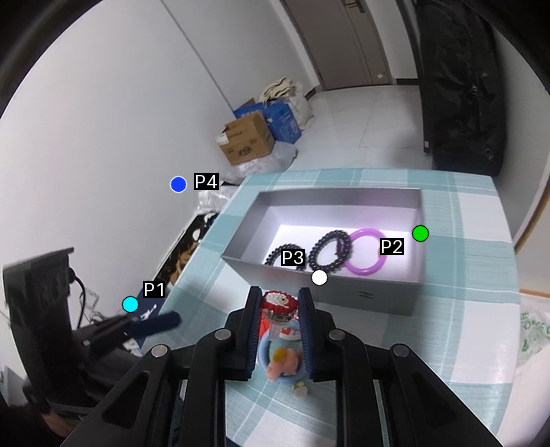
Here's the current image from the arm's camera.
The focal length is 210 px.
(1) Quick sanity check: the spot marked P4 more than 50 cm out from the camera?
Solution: yes
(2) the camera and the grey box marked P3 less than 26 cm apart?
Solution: yes
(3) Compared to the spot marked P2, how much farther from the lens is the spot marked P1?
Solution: roughly 70.3 cm
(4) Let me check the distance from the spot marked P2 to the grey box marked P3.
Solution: roughly 9.6 cm
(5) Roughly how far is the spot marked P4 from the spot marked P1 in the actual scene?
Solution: roughly 68.8 cm
